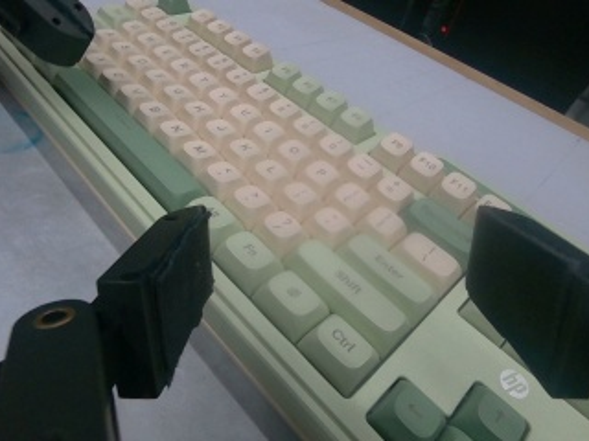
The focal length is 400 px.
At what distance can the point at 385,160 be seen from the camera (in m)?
0.202

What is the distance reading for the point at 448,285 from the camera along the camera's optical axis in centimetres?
15.5

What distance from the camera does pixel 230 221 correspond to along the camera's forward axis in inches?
6.13

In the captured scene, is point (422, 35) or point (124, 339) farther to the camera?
point (422, 35)

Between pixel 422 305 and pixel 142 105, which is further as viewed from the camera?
pixel 142 105

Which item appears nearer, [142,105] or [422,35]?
[142,105]

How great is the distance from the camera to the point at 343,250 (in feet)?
0.516

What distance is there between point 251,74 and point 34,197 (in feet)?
0.423

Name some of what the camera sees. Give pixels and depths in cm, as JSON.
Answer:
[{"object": "Ctrl key", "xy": [343, 346], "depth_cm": 12.6}]

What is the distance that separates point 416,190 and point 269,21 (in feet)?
0.958

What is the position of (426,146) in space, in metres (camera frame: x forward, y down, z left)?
(0.287, -0.054, -0.096)

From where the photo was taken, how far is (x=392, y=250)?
0.163 m

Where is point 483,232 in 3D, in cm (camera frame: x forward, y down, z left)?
(9.2, 0.3, -4.5)

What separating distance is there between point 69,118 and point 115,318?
163 mm

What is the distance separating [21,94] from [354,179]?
183 millimetres

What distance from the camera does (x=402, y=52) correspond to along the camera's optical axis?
412 mm

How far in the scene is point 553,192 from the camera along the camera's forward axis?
277 millimetres

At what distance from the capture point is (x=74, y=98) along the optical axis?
199 millimetres
